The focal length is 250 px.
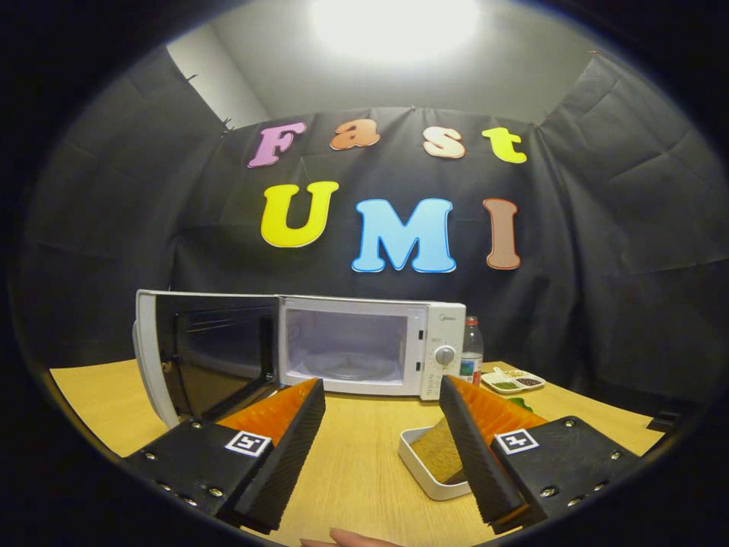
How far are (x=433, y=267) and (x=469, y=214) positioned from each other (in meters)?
0.264

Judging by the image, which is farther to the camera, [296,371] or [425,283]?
[425,283]

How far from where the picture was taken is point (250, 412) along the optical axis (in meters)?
0.089

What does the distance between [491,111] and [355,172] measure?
1.804 meters

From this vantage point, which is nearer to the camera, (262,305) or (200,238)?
(262,305)

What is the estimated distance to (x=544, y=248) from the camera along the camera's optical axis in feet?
2.497

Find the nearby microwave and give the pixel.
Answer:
[370, 346]

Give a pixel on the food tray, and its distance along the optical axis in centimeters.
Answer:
(432, 463), 19.0 centimeters

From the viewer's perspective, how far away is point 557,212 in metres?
0.735

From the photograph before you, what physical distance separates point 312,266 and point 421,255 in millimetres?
374

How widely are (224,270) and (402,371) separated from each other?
0.794 meters

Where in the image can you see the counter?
(355, 463)

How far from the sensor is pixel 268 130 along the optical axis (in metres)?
1.051

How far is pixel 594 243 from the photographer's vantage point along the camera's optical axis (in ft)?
1.960

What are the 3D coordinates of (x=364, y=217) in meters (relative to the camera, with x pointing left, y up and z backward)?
(0.001, 0.226, -0.857)

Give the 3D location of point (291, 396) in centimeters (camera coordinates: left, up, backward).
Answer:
(4.0, -7.4, -11.3)

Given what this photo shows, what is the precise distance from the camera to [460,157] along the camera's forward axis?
34.70 inches

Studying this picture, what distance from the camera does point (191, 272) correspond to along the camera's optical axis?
89.2 centimetres

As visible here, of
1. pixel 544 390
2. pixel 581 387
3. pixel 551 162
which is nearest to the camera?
pixel 544 390

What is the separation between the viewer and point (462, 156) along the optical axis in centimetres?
88.1
